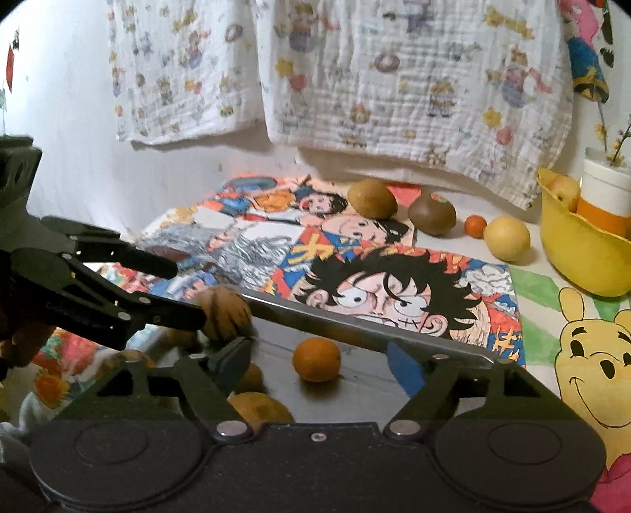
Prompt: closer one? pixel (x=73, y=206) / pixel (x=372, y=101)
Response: Pixel (x=372, y=101)

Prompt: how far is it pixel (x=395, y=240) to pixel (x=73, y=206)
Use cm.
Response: 148.1 cm

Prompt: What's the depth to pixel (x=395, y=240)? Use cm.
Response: 37.0 cm

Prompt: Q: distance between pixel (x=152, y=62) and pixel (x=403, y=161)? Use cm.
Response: 58.8 cm

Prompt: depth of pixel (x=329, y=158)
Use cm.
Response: 46.1 cm

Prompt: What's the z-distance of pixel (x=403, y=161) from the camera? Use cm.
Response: 41.3 cm

